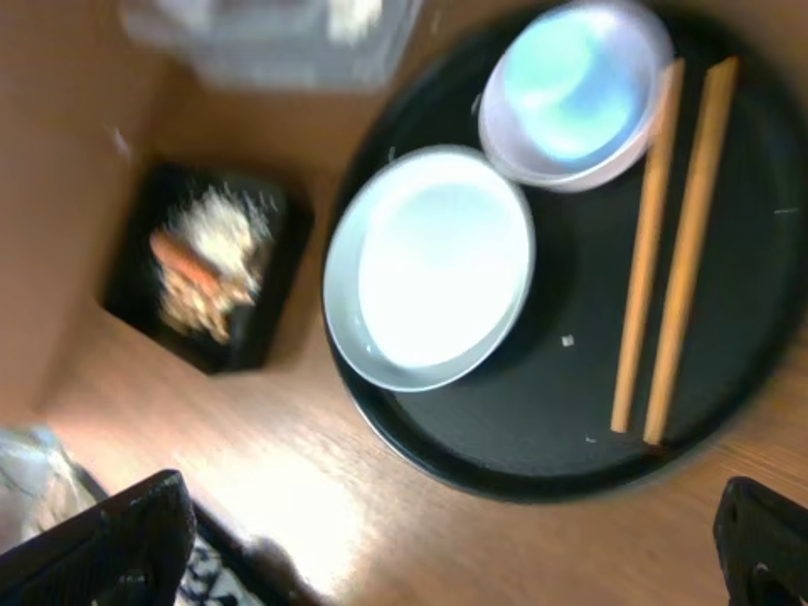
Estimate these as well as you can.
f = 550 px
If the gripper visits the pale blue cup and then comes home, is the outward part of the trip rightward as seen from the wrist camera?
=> yes
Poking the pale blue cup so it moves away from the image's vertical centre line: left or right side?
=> left
